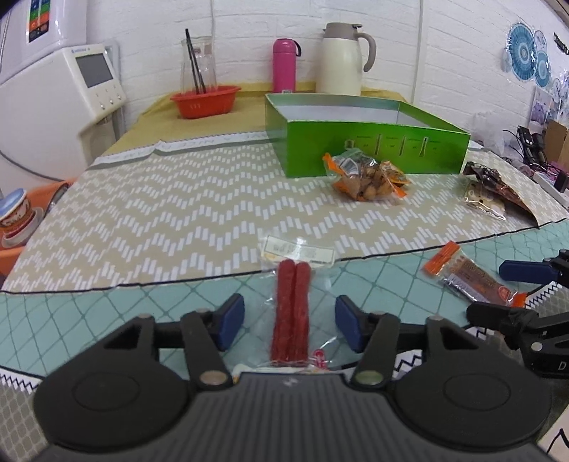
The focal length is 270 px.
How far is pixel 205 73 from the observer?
1.748 ft

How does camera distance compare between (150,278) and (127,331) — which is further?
(150,278)

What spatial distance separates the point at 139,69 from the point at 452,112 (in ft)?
3.67

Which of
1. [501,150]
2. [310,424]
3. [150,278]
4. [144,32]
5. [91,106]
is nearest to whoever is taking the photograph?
[310,424]

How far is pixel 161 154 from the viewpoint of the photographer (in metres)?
0.37

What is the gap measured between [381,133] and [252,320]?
0.25 m

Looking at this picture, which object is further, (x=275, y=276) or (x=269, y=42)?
(x=269, y=42)

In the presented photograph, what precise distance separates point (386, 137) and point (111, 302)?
0.33 meters

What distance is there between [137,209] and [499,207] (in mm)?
427

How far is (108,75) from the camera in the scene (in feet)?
1.61

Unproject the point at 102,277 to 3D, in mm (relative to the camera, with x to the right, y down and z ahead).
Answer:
(-156, 34, 174)

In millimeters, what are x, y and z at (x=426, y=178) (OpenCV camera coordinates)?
(182, -78, 324)

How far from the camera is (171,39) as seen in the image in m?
0.53

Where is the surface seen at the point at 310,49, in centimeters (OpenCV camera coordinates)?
(5.0, -55.2, 64.3)

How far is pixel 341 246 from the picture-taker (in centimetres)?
21.4

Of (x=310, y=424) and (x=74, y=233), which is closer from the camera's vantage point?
(x=310, y=424)

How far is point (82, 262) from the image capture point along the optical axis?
0.606 feet

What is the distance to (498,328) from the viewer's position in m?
0.12

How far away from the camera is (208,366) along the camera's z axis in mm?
63

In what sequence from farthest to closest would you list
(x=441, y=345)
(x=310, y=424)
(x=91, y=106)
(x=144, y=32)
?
(x=144, y=32)
(x=91, y=106)
(x=441, y=345)
(x=310, y=424)

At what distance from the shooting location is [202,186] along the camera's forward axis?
0.29m

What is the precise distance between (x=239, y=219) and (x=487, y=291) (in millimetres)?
221

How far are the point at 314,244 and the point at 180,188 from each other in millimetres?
175
